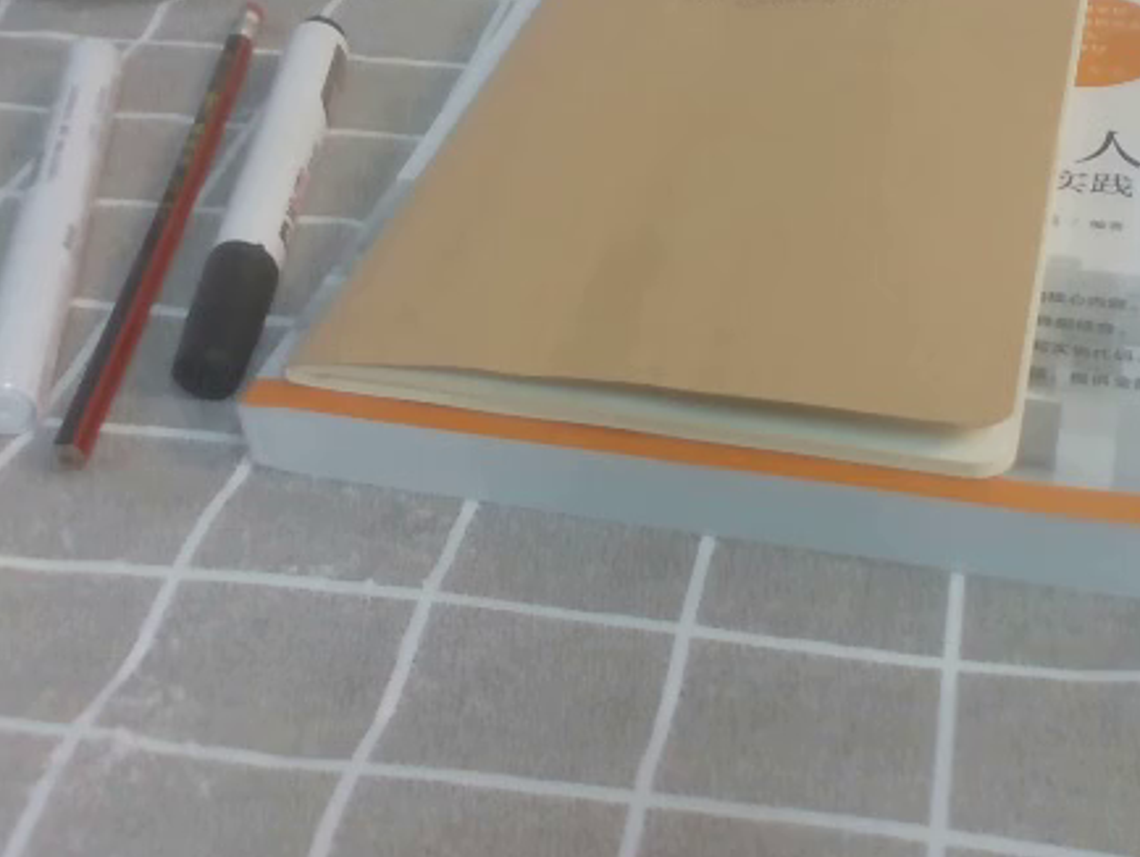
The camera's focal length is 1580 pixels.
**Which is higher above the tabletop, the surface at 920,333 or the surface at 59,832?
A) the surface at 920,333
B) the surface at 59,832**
A

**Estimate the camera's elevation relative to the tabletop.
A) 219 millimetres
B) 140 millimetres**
A

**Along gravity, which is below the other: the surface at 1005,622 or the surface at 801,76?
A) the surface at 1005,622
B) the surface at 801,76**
A

